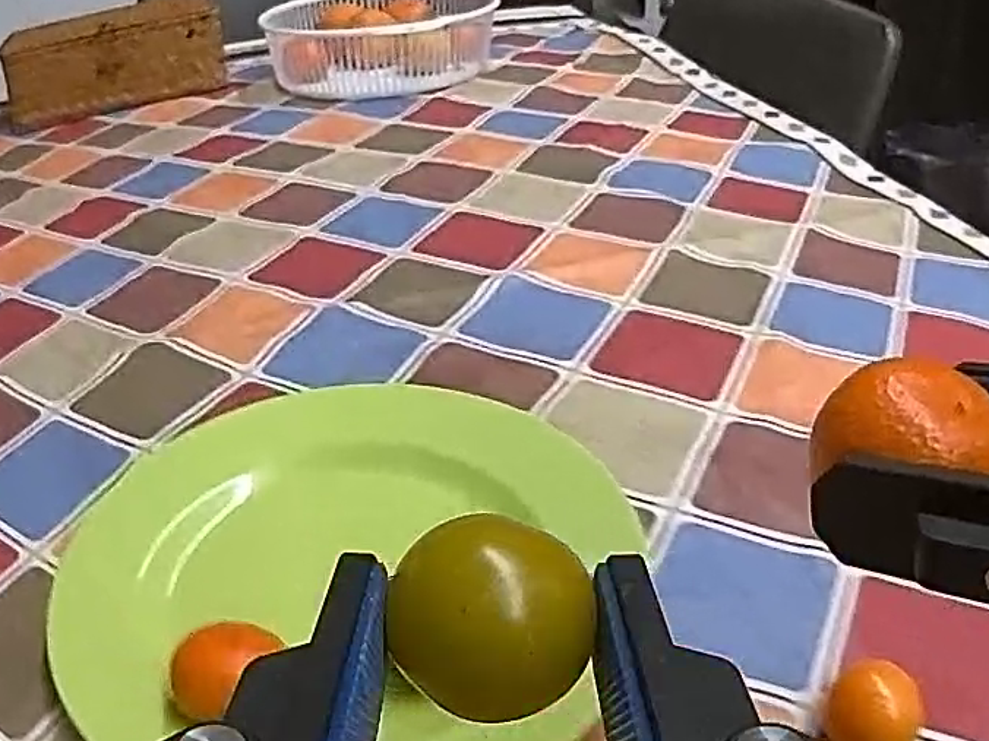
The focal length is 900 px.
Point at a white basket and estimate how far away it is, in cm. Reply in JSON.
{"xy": [384, 40], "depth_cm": 82.2}
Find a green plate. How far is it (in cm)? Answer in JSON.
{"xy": [281, 515], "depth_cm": 35.6}
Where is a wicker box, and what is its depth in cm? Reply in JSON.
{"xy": [116, 62], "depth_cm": 88.5}
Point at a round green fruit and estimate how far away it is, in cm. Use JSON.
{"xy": [493, 617], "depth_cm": 10.6}
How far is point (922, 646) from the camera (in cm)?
28.7
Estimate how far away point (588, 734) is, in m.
0.270
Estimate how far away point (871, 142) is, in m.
0.702
